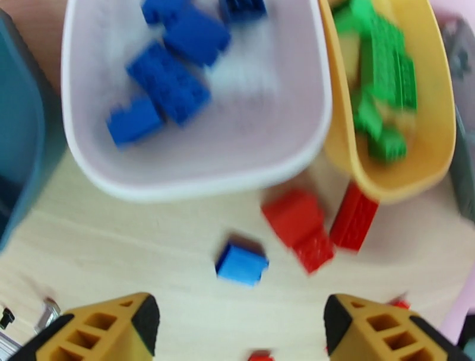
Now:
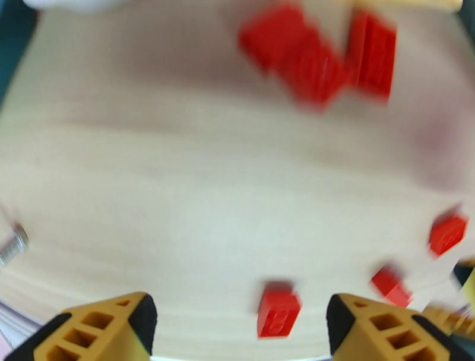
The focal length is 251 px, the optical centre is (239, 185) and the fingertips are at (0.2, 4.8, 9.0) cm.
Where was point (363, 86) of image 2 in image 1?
[342, 248]
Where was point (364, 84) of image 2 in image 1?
[343, 247]
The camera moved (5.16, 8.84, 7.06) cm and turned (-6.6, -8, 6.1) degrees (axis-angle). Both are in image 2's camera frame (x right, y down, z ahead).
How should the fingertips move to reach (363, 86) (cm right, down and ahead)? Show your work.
Same point in image 1: (342, 248)
Lens distortion: too large to triangulate
Estimated depth ≈ 14.4 cm
Right of the camera ≈ 8.4 cm
Down from the camera ≈ -6.7 cm
From the fingertips = (right, down, depth) - fingertips = (8.4, -6.7, 14.4) - (0.2, 4.8, 9.0) = (8.2, -11.5, 5.4) cm
Between the fingers? no
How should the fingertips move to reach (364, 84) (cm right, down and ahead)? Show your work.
Same point in image 1: (343, 247)
Lens distortion: too large to triangulate
Estimated depth ≈ 14.3 cm
Right of the camera ≈ 8.6 cm
Down from the camera ≈ -6.9 cm
From the fingertips = (right, down, depth) - fingertips = (8.6, -6.9, 14.3) - (0.2, 4.8, 9.0) = (8.4, -11.7, 5.3) cm
Between the fingers? no
